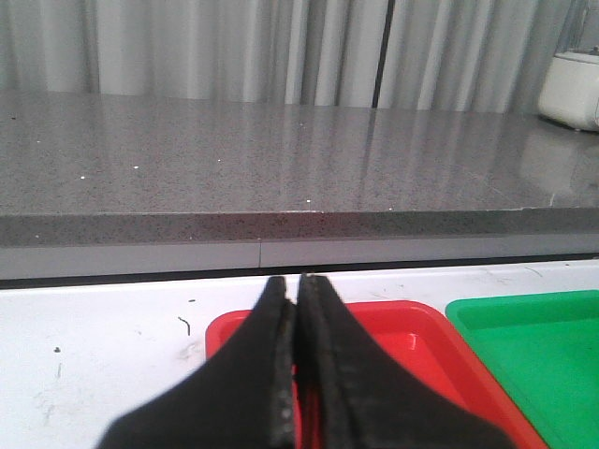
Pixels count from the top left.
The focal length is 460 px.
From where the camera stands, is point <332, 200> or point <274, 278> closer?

Point <274, 278>.

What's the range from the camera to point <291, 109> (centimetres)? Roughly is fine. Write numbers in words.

One hundred fifteen centimetres.

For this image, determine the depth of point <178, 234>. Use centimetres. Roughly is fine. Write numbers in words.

Fifty-seven centimetres.

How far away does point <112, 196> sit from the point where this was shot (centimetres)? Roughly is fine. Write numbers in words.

Fifty-eight centimetres.

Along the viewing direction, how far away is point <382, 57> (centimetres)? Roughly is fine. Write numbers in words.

One hundred twenty-four centimetres.

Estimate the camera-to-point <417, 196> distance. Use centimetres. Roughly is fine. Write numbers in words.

Sixty-eight centimetres.

